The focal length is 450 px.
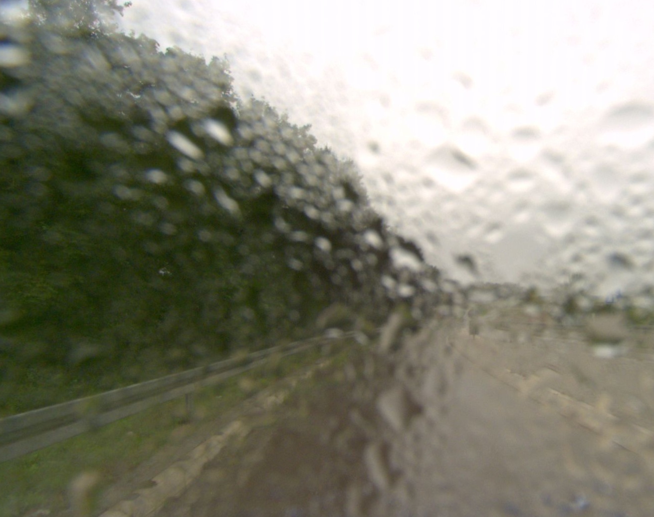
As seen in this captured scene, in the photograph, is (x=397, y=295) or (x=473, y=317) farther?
(x=397, y=295)

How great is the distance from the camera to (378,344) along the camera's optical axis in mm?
23837

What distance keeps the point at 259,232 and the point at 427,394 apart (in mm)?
13000

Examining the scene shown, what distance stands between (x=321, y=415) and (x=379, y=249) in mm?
29211

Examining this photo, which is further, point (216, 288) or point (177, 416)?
point (216, 288)

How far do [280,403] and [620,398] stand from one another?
6009 mm

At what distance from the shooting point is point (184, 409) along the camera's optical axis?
664 centimetres

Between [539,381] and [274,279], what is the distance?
1307 centimetres

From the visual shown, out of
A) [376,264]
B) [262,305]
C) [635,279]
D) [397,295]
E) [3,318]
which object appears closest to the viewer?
[3,318]

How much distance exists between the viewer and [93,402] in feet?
34.3

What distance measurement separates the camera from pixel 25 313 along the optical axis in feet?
38.0

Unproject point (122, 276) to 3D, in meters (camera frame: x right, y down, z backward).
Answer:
(-5.21, 0.58, -13.53)

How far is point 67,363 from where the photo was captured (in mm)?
12010

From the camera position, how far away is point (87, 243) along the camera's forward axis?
11921mm

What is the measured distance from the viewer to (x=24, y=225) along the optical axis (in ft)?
40.8

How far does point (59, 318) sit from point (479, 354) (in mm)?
11861

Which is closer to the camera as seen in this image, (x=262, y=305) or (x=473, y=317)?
(x=262, y=305)

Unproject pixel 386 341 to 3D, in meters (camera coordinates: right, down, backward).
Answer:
(3.96, 5.27, -28.62)

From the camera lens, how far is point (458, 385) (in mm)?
9635

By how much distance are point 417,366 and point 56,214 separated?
1005cm

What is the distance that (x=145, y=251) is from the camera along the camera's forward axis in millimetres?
15039

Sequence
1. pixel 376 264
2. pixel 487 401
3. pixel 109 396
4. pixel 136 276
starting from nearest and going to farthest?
1. pixel 487 401
2. pixel 109 396
3. pixel 136 276
4. pixel 376 264

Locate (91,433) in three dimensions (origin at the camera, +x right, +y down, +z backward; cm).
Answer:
(-210, 163, -453)
